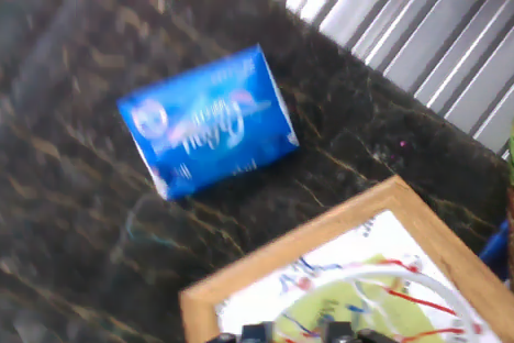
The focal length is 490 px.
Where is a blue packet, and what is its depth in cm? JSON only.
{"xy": [207, 119], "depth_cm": 45.9}
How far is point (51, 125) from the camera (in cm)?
49.5
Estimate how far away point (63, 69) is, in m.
0.490
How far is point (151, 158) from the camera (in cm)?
46.2
